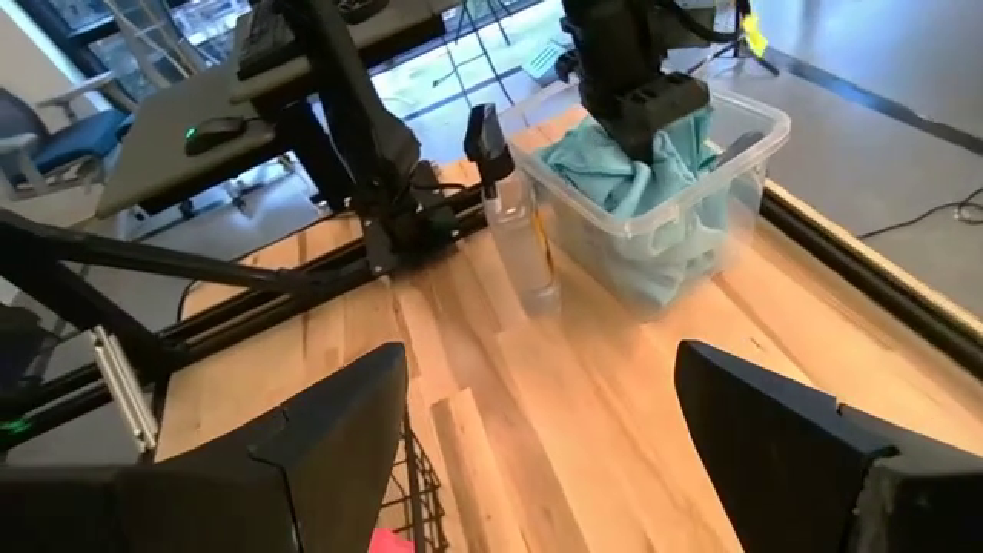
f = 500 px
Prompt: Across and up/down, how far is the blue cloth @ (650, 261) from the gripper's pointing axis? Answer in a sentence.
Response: Shift 123 mm to the right and 89 mm down.

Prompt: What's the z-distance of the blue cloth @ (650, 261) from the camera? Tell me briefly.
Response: Estimated at 447 mm.

